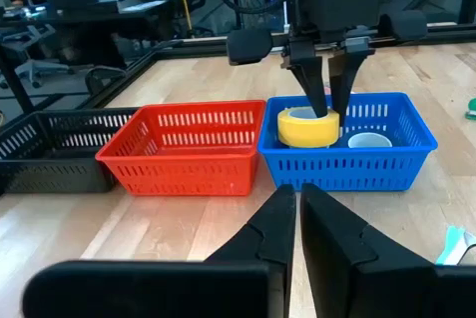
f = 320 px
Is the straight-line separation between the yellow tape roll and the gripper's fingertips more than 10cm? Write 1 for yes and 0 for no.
1
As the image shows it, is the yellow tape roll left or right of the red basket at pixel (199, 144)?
right
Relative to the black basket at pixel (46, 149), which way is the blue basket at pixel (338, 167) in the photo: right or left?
right
